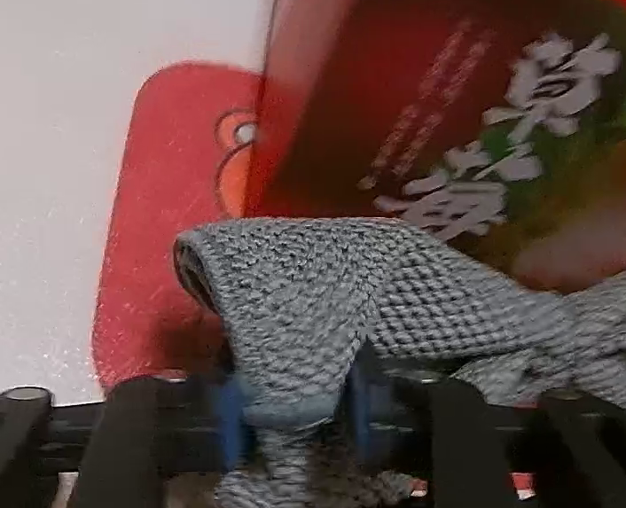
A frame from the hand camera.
distance from the point at (x=301, y=168) to the point at (x=9, y=60) in inches? Tell me briefly.
Around 5.0in, point to point.
Can you tell how far the point at (x=374, y=272) is from the camera in inches? Tell me briefly.
5.7in.
What's the camera depth reading for the point at (x=156, y=222) in inches? Answer in a sentence.
I'd say 8.3in.
How far away does the point at (x=301, y=168) sit from the point where this was shot in inches? Tell me briefly.
Estimated at 7.7in.
What is the depth value of the point at (x=9, y=60) in inches? Answer in a sentence.
I'd estimate 9.0in.
Under 20in from the camera, the point at (x=518, y=89)? Answer yes or no.
yes
What depth does the camera see the point at (x=382, y=174) at in inches? Answer in a sentence.
It's roughly 7.7in from the lens.
